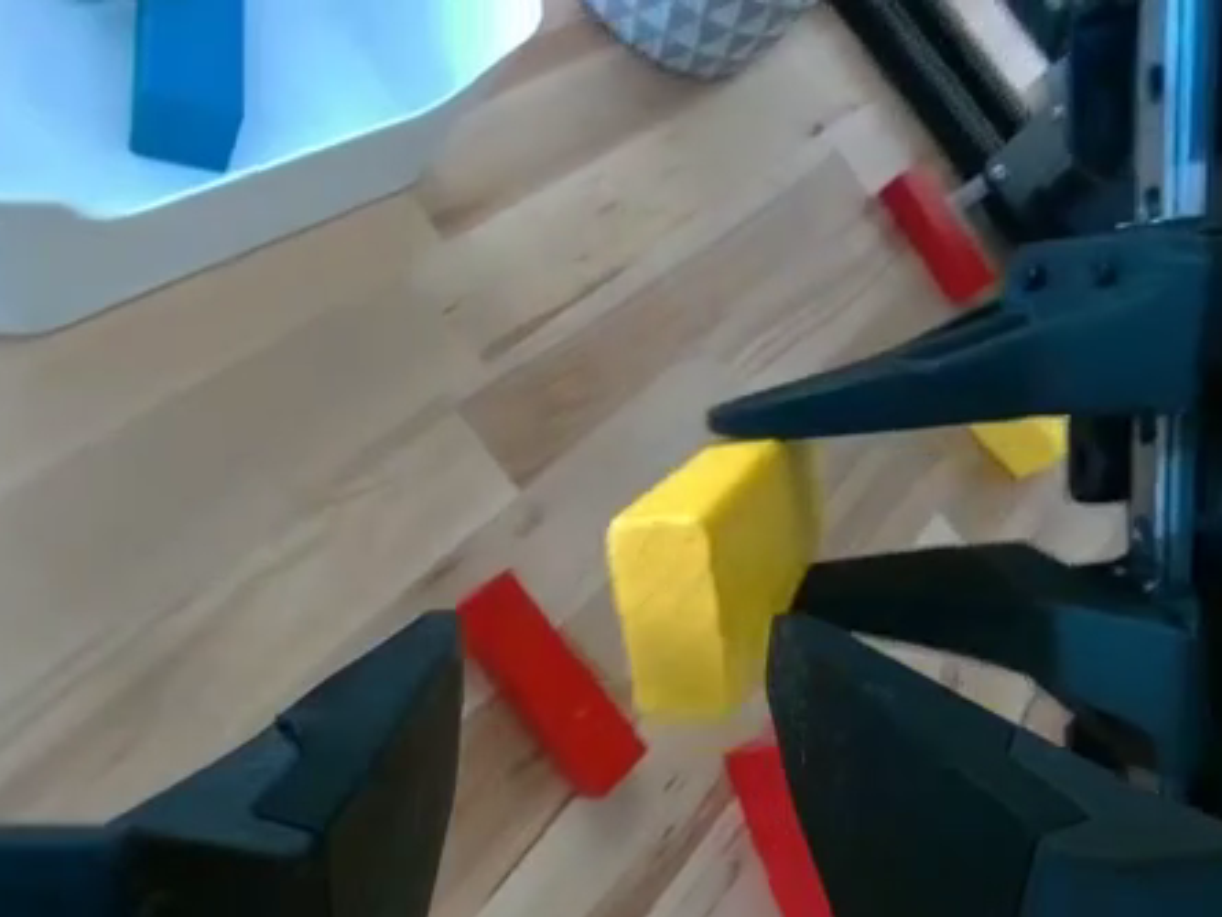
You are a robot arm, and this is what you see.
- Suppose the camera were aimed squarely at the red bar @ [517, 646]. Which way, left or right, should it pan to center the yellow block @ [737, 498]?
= right
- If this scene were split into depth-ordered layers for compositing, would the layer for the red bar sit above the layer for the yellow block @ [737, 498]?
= no
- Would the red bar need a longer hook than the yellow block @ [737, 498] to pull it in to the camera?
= yes
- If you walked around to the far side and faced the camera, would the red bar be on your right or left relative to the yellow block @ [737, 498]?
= right
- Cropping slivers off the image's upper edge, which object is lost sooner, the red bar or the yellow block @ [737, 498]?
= the yellow block
